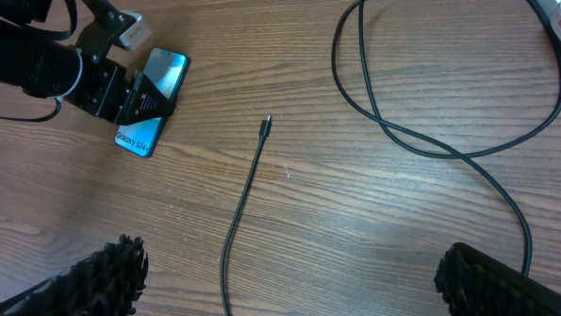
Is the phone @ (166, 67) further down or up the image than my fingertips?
up

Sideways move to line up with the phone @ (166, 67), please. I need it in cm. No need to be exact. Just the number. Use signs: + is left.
20

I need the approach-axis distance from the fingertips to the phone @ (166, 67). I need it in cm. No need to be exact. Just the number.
38

